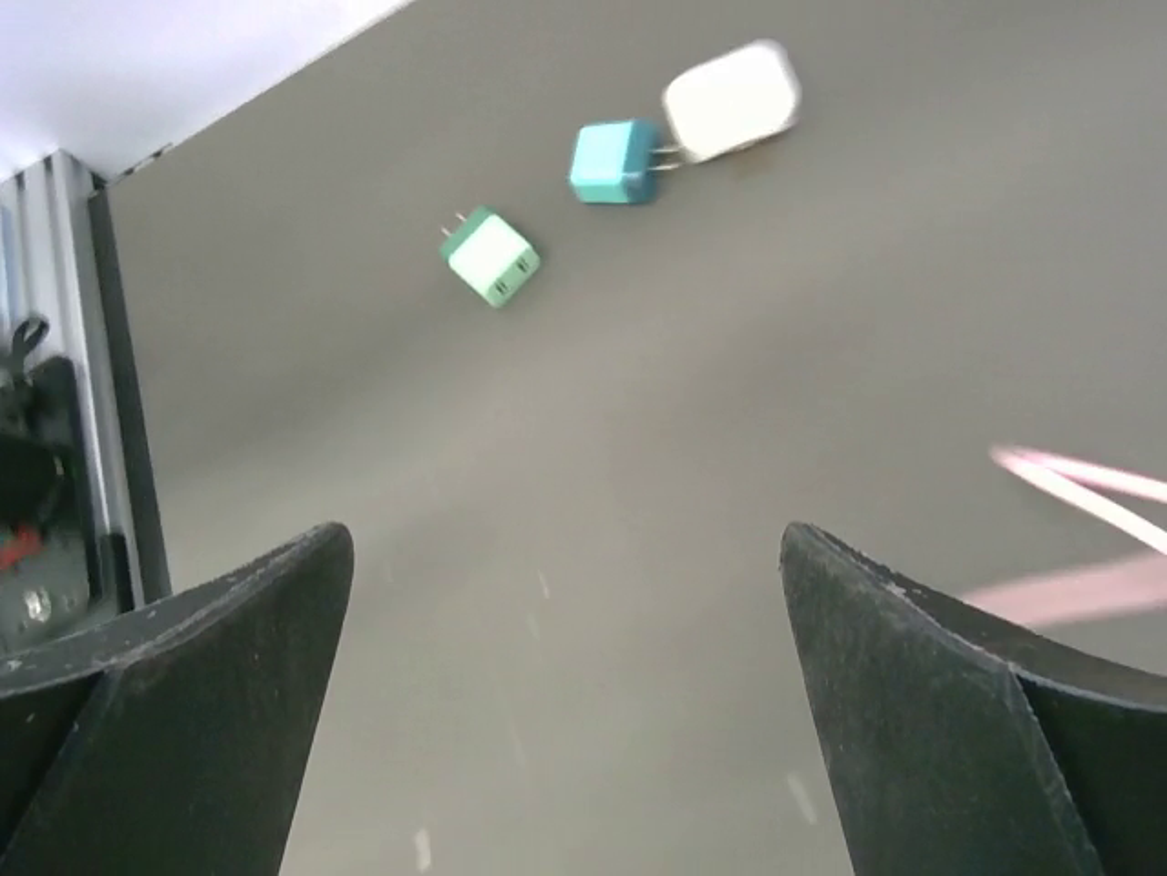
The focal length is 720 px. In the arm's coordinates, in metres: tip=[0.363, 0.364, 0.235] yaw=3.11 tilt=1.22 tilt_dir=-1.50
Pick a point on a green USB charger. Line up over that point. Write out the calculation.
Green USB charger: pixel (487, 254)
Going straight down, the gripper lands at: (683, 630)
Gap right in the picture ~ -0.102 m
Gap up in the picture ~ 0.212 m
Picture right, in the arm's axes = (cos(yaw), sin(yaw)) = (cos(3.11), sin(3.11)) = (-1.000, 0.032)
Picture up, in the arm's axes = (-sin(yaw), cos(yaw)) = (-0.032, -1.000)
Move = gap right * picture right + gap up * picture up = -0.102 * (-1.000, 0.032) + 0.212 * (-0.032, -1.000) = (0.095, -0.215) m
New position = tip + move = (0.363, 0.364) + (0.095, -0.215) = (0.458, 0.149) m
Length of the move = sqrt(0.095**2 + (-0.215)**2) = 0.235 m
Lined up to begin with (within 0.02 m)? 0.235 >= 0.02, so no
